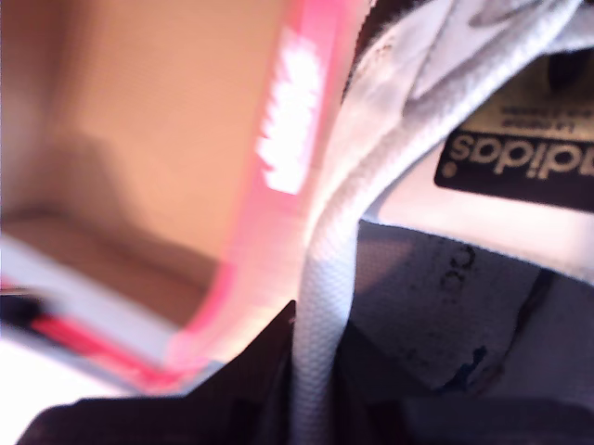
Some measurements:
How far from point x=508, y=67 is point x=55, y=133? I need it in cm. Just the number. 36.6
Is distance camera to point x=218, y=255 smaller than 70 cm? Yes
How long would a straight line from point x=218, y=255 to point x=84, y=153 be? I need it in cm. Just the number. 13.8
